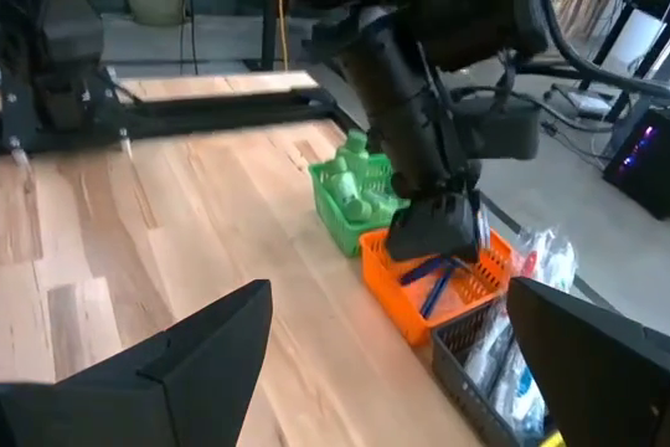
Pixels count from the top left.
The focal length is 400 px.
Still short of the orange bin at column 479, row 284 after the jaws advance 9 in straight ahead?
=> yes
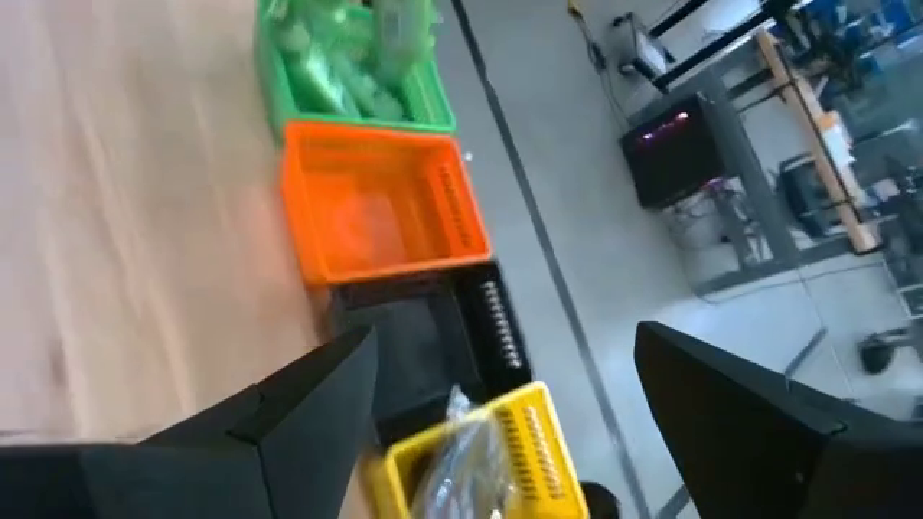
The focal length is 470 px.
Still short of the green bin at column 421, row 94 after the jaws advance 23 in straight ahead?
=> no
